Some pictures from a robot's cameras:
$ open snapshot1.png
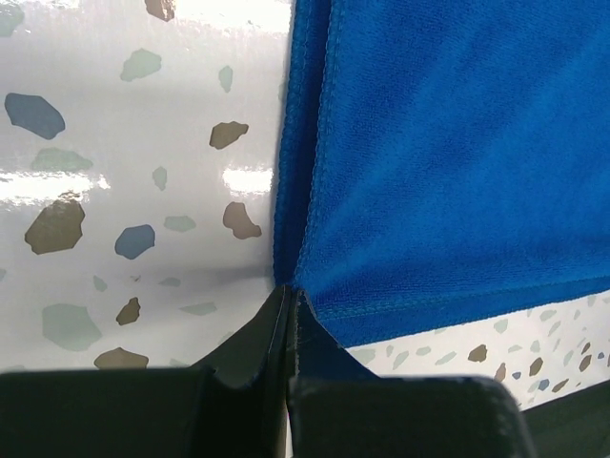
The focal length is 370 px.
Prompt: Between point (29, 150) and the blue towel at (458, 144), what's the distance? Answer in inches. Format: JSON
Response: {"answer_in": 6.6}

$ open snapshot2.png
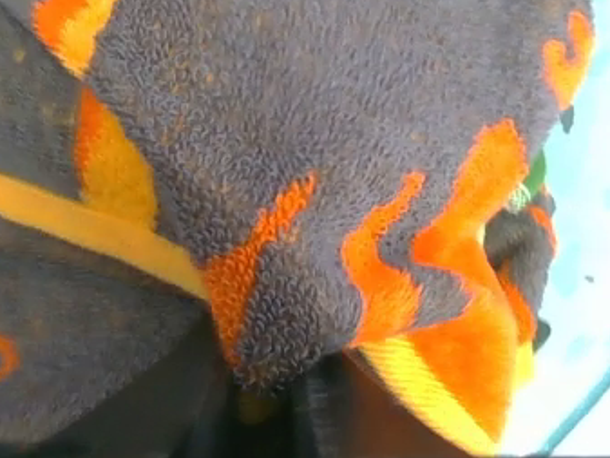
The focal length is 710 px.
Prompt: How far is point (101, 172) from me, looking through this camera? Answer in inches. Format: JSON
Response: {"answer_in": 5.1}

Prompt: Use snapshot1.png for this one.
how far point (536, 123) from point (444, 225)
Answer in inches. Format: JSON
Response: {"answer_in": 2.7}

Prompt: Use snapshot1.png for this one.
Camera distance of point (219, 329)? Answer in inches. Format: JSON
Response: {"answer_in": 6.7}

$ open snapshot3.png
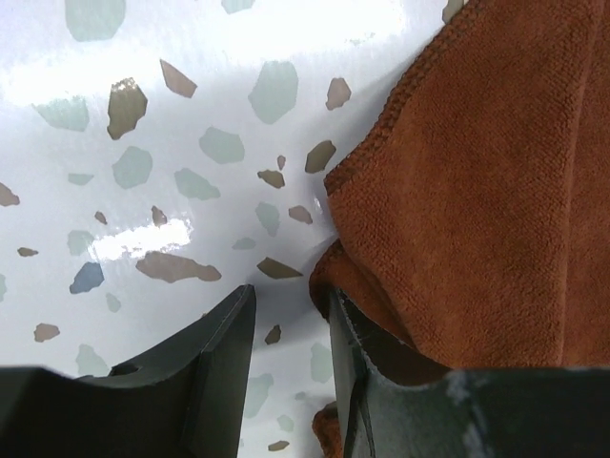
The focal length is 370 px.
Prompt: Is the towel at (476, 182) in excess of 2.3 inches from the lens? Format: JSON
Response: {"answer": true}

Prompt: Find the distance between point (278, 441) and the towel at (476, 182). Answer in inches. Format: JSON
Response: {"answer_in": 5.9}

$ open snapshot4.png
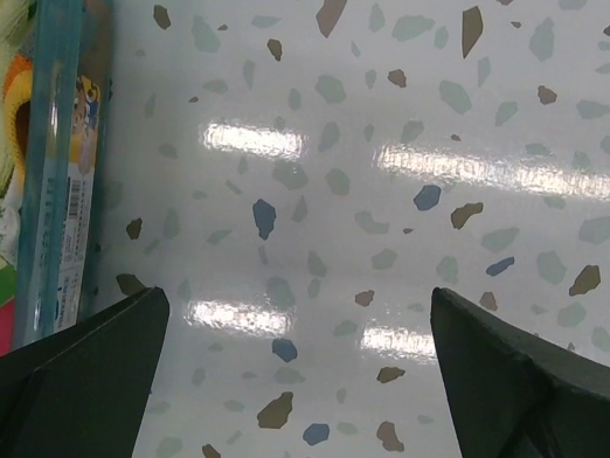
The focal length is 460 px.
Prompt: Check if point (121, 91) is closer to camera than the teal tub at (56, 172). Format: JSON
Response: {"answer": false}

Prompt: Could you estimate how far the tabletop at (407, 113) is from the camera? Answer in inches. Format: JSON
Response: {"answer_in": 9.4}

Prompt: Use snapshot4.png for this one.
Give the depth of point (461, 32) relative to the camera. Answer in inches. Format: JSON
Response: {"answer_in": 9.2}

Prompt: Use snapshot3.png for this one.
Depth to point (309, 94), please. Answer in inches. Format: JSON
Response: {"answer_in": 5.1}

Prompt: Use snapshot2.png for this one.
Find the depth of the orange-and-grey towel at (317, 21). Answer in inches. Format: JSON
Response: {"answer_in": 4.5}

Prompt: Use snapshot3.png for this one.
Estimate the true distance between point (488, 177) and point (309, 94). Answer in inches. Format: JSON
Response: {"answer_in": 3.0}

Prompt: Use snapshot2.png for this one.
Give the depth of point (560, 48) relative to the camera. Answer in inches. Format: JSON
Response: {"answer_in": 5.0}

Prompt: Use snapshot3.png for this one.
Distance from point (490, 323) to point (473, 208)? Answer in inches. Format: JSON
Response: {"answer_in": 2.1}

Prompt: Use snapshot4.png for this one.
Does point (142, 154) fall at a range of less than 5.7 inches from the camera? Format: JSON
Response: {"answer": false}

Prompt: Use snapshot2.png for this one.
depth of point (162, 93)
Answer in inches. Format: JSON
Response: {"answer_in": 4.4}

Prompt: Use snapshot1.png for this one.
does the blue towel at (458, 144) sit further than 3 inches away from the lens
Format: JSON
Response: {"answer": true}

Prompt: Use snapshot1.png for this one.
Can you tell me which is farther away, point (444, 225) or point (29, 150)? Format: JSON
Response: {"answer": "point (444, 225)"}

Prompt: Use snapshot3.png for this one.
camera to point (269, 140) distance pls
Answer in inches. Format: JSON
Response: {"answer_in": 5.2}

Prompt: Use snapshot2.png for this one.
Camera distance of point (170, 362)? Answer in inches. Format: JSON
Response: {"answer_in": 4.1}

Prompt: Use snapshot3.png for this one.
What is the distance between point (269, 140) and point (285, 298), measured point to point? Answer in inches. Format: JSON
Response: {"answer_in": 2.5}

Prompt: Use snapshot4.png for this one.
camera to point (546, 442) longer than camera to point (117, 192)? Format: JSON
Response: {"answer": false}

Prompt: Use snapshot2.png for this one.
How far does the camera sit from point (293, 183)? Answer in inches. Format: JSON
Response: {"answer_in": 4.3}

